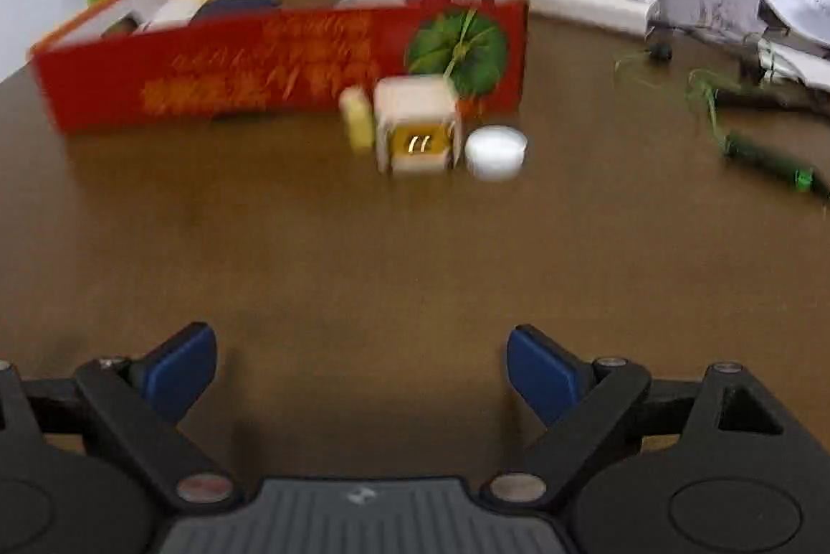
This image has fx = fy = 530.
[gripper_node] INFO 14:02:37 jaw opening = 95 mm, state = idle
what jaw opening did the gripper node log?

95 mm

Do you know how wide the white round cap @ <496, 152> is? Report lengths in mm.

About 31 millimetres.

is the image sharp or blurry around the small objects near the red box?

blurry, looks like motion blur

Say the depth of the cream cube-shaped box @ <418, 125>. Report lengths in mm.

About 255 millimetres.

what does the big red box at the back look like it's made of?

printed cardboard

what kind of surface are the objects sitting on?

a brown tabletop

